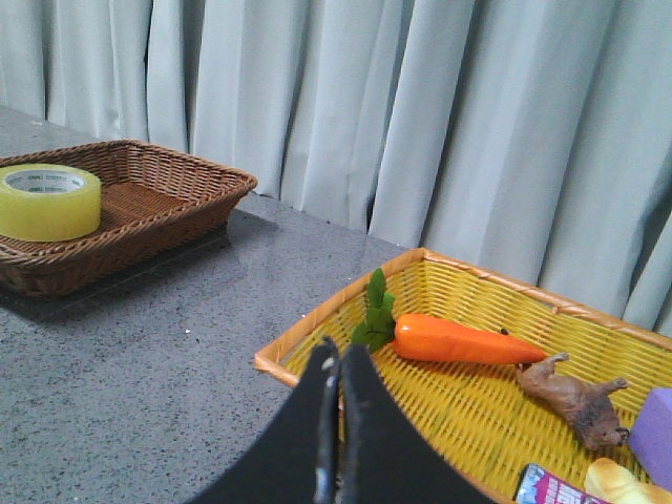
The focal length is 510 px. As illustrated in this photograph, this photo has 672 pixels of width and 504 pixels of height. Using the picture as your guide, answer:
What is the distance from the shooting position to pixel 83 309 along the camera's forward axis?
0.47 metres

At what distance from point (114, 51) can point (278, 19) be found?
1.017 feet

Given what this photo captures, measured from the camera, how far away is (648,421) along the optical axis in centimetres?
39.0

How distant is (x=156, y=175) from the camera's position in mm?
733

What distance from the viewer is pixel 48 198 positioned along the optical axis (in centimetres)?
52.9

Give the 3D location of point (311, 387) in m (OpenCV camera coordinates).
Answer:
(-0.005, 0.027, 0.096)

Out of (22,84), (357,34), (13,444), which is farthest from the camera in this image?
(22,84)

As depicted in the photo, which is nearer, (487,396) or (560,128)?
(487,396)

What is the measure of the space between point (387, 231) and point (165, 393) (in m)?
0.42

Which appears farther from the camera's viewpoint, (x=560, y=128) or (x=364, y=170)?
(x=364, y=170)

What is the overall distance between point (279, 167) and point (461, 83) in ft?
0.99

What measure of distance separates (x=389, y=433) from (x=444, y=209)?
0.66 meters

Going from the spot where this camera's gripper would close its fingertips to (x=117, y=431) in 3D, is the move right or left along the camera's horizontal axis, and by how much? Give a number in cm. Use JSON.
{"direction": "left", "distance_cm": 15.3}

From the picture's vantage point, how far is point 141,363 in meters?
0.42

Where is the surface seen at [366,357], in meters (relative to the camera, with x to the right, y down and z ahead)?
(0.006, 0.025, 0.110)

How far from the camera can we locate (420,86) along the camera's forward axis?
651 mm

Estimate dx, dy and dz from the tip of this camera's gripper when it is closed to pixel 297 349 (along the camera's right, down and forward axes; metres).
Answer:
(-0.032, 0.048, 0.264)

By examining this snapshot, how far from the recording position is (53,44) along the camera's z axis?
0.95 m

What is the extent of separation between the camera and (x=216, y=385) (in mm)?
413

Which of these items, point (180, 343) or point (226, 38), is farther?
point (226, 38)

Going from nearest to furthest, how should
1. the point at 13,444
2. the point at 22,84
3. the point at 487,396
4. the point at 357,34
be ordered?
the point at 13,444 → the point at 487,396 → the point at 357,34 → the point at 22,84

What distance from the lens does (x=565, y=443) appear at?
41.2 centimetres

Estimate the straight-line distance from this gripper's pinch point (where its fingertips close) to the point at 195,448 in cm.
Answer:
27.7

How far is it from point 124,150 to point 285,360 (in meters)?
0.50

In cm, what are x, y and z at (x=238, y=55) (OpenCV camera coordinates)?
(-14.9, -27.3, 75.8)

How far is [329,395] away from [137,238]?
461 mm

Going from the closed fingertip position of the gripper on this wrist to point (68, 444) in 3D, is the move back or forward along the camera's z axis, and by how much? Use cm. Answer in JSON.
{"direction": "forward", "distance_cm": 22.1}
